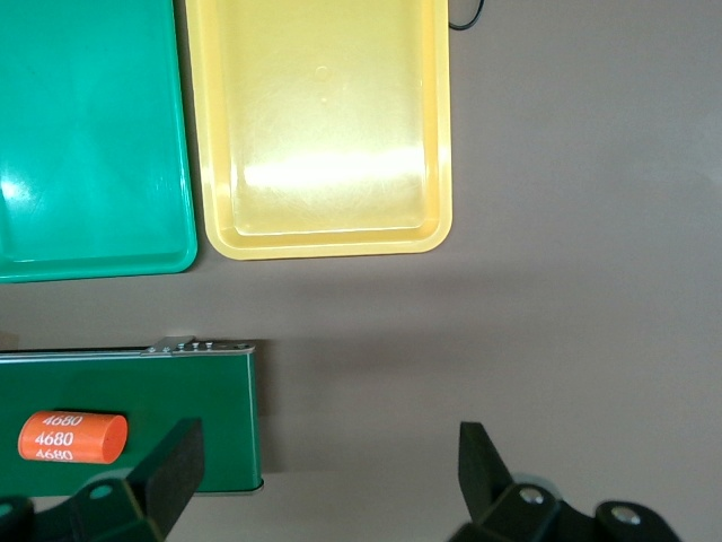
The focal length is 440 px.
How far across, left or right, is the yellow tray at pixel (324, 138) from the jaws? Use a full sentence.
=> The sideways correction needed to align the end effector with the yellow tray at pixel (324, 138) is 3.0 cm to the left.
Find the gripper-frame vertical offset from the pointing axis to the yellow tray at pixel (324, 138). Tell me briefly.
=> Move 17.0 cm up.
